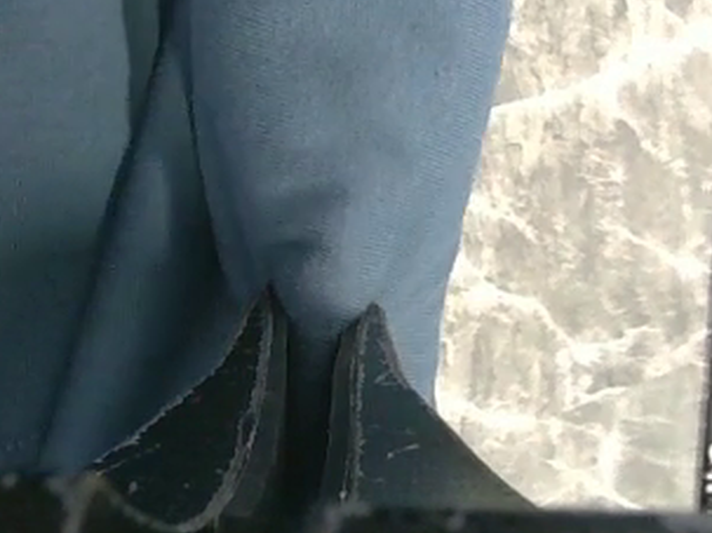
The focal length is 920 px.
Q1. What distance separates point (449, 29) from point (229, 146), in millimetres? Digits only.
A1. 38

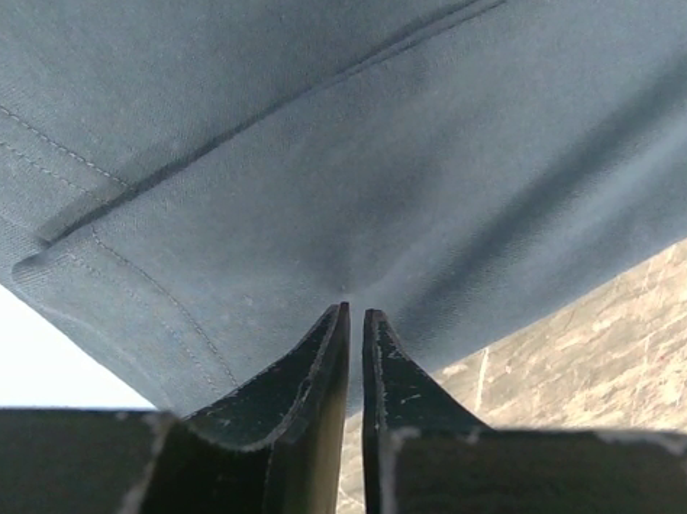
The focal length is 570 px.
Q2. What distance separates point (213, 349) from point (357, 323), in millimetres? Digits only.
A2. 64

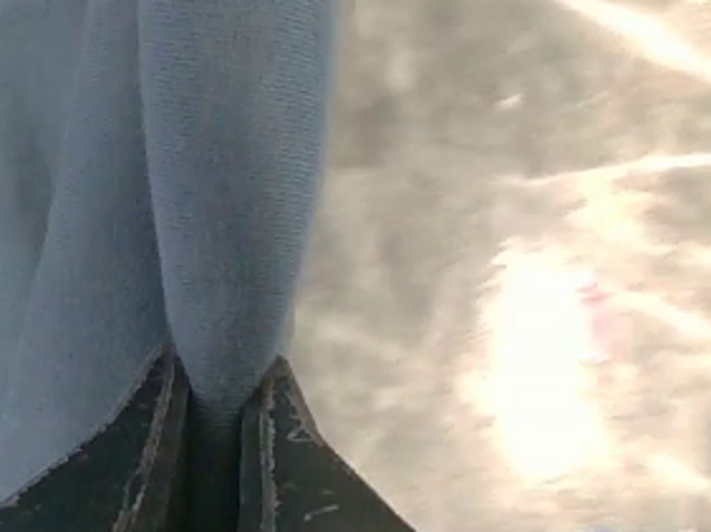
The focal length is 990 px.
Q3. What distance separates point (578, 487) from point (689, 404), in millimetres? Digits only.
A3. 29

